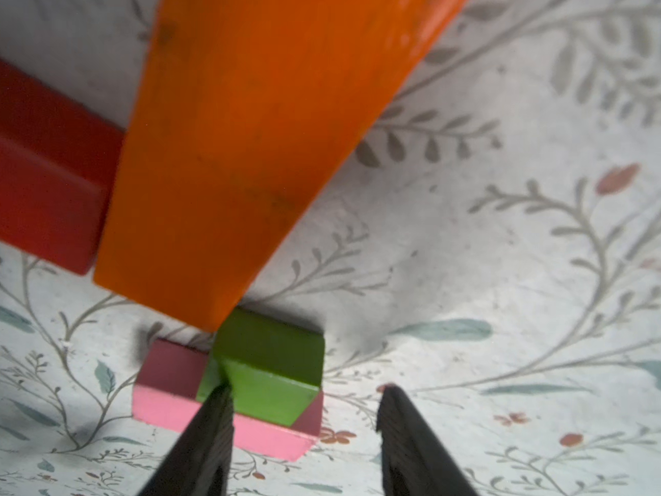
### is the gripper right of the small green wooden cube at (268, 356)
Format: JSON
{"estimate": true}

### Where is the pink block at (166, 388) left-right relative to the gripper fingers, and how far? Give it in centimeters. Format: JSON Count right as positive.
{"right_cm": -4.6}

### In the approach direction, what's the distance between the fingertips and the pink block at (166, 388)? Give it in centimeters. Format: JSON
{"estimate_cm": 0.8}

